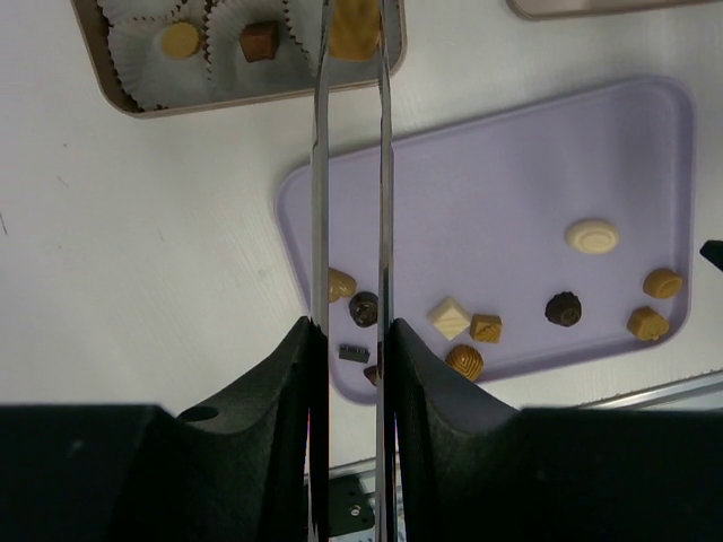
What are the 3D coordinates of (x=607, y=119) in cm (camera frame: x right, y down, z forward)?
(17.6, -11.1, 31.6)

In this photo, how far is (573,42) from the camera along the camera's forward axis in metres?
0.300

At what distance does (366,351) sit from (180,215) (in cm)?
19.2

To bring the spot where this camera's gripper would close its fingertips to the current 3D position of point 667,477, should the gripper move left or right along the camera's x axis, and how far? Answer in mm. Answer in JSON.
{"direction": "right", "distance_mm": 25}

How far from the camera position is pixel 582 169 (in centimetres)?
33.0

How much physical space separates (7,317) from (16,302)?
0.79 inches

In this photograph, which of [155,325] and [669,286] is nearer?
[669,286]

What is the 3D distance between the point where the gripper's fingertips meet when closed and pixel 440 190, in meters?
0.215

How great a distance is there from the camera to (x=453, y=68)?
30.7cm

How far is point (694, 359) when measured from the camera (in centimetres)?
39.5

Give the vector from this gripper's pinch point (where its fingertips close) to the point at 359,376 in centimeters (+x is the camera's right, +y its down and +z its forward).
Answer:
(0.1, 7.5, 25.2)

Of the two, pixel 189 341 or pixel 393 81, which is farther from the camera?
pixel 189 341

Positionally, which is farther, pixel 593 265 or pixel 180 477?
pixel 593 265

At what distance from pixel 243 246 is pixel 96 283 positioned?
134 mm

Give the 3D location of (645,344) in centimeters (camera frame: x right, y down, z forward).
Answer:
(24.4, 6.2, 37.8)

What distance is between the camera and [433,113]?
1.045 feet

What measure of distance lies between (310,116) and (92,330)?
0.886 feet

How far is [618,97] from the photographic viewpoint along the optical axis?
0.311 meters

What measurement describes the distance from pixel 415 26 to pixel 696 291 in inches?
12.37

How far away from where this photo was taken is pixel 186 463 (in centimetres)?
3.9

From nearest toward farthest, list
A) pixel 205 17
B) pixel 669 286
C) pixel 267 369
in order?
1. pixel 267 369
2. pixel 205 17
3. pixel 669 286

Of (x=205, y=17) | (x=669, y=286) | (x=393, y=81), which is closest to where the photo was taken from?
(x=205, y=17)

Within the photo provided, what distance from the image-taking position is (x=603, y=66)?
1.000 ft

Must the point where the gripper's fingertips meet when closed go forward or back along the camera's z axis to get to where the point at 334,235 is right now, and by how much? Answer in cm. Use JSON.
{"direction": "forward", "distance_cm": 20.3}

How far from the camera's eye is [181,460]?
3.8 cm

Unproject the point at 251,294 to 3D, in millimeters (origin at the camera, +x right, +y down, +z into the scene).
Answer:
(-94, 18, 375)

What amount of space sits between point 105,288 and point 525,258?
35.2 cm
